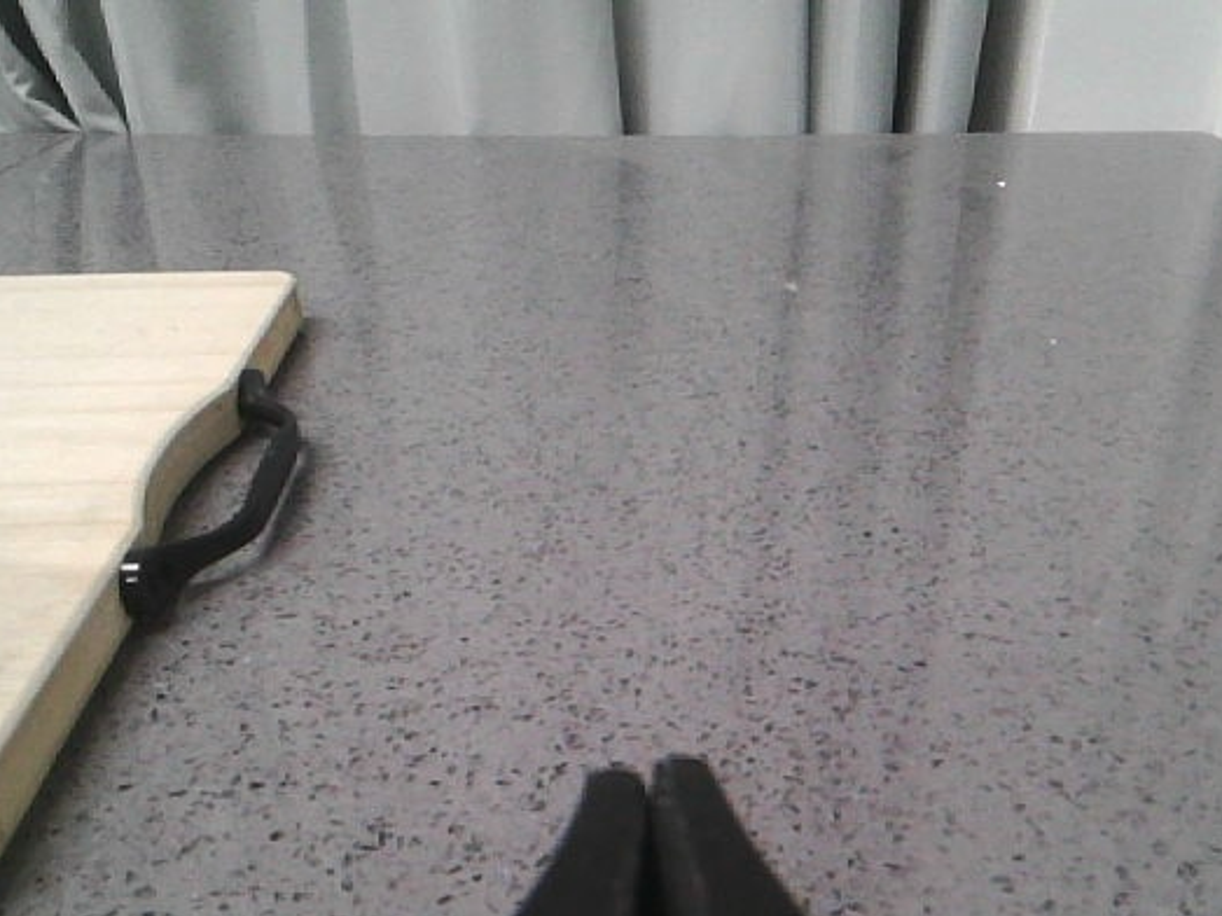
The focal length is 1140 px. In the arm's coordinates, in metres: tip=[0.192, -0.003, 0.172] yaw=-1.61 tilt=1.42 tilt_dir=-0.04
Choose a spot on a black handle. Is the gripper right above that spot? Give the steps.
Black handle: at (155, 573)
Where the gripper would land: below the picture
Offset right in the picture ≈ -0.109 m
Offset up in the picture ≈ 0.128 m
Picture right, in the arm's axes = (cos(yaw), sin(yaw)) = (cos(-1.61), sin(-1.61)) = (-0.039, -0.999)
Picture up, in the arm's axes = (-sin(yaw), cos(yaw)) = (0.999, -0.039)
Move = offset right × picture right + offset up × picture up = -0.109 × (-0.039, -0.999) + 0.128 × (0.999, -0.039) = (0.132, 0.104) m
Target = tip + move = (0.192, -0.003) + (0.132, 0.104) = (0.324, 0.101) m
Distance to move = √(0.132² + 0.104²) = 0.168 m
Lined up (within 0.02 m)? 0.168 ≥ 0.02, so no
